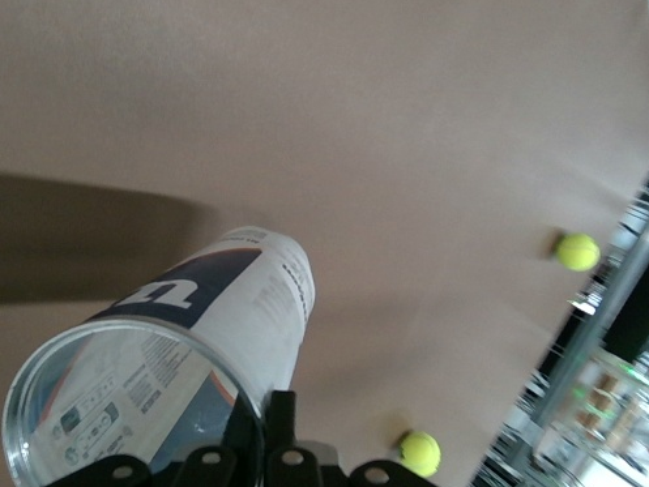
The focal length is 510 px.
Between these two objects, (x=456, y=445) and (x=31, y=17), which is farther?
(x=456, y=445)

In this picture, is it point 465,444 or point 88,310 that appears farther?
point 465,444

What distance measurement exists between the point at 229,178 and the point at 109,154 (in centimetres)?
8.7

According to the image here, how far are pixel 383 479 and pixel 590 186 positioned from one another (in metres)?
0.955

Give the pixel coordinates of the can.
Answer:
(170,367)

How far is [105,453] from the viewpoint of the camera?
17.4 centimetres

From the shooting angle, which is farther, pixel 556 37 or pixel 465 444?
pixel 465 444

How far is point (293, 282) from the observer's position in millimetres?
216

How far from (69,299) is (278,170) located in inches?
6.60

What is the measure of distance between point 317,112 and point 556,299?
3.060ft

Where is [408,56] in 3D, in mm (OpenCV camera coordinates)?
(68, -153, 421)

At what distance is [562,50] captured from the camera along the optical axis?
24.07 inches

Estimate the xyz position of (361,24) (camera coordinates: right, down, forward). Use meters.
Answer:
(0.026, -0.159, 0.368)

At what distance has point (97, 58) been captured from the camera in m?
0.250

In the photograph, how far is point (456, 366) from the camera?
2.802ft

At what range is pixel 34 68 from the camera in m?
0.233

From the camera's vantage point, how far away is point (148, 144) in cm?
29.1

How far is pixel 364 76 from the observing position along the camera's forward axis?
1.297ft
